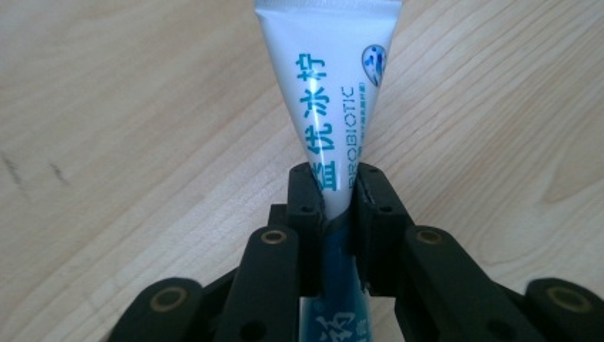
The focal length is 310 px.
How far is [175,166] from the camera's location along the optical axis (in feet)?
0.536

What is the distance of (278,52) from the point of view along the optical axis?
0.085 metres

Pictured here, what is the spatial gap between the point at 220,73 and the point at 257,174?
0.059 meters

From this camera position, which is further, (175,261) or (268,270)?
(175,261)

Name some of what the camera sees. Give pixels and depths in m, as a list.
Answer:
- tube (329,91): 0.084 m

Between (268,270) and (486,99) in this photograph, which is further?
(486,99)

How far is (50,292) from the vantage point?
16.0cm

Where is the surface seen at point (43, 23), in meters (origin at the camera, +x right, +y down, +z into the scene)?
(-0.151, -0.086, 0.179)

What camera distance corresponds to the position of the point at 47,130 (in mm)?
171

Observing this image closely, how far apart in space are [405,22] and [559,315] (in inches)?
6.01

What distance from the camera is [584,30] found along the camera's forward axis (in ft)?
0.512

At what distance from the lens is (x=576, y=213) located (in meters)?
0.146

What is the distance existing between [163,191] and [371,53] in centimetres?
12.8

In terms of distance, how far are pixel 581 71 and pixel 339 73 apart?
5.89 inches

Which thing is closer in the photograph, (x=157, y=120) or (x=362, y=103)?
(x=362, y=103)

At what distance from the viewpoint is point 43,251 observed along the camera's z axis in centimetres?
16.3

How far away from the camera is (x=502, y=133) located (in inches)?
6.03

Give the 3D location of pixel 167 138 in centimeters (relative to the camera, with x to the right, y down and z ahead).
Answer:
(-7.2, -1.7, 16.5)
